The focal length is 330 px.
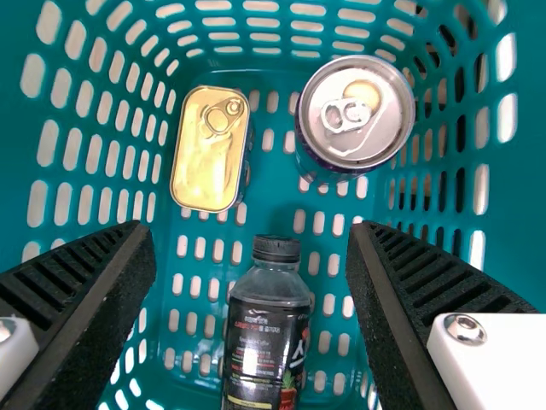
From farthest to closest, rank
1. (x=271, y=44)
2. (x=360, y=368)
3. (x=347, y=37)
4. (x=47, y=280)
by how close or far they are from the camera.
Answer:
(x=360, y=368), (x=271, y=44), (x=347, y=37), (x=47, y=280)

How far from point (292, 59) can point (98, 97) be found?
0.538ft

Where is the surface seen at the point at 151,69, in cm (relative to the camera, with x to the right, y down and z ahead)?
(-9.8, -10.5, 26.8)

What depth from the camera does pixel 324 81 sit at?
6.40 inches

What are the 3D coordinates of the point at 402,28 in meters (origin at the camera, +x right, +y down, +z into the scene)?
(0.089, -0.118, 0.227)

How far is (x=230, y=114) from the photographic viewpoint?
0.866 ft

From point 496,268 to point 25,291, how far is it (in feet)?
0.578

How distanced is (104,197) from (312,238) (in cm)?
17.9

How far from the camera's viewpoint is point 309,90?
0.164 meters

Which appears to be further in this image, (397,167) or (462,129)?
(397,167)

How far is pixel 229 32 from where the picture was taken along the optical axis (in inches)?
10.55

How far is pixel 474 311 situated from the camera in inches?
2.95

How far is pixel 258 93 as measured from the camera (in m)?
0.317

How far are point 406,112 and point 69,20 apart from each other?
0.193 metres

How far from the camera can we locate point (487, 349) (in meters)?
0.061

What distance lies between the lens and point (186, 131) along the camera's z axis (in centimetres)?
26.6

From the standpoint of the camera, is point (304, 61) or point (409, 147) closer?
point (409, 147)

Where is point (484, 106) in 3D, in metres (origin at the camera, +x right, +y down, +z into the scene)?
(0.108, -0.048, 0.168)

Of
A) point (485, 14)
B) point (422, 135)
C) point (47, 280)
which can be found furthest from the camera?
point (422, 135)

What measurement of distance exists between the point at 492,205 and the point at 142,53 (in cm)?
25.3

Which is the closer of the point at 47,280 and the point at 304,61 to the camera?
the point at 47,280

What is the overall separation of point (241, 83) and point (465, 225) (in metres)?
0.231

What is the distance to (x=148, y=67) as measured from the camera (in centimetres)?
26.4
